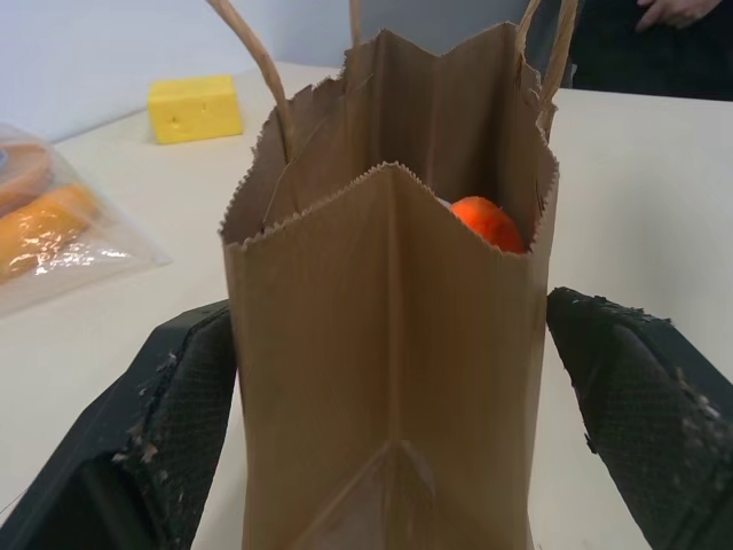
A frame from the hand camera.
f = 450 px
Q1. Estimate the camera's range to the spot at pixel <393, 311>. Give it in inches. Roughly is fine. Digits only.
A1. 4

Q2. Estimate the camera's range to the spot at pixel <370, 407>. Give it in inches. Roughly is fine. Digits only.
A2. 5

Q3. Estimate the camera's range to the spot at pixel <352, 504>. Give it in inches. Roughly is fine. Digits only.
A3. 5

Q4. Estimate the camera's range to the spot at pixel <1, 230>. Give it in inches. Roughly is fine. Digits only.
A4. 12

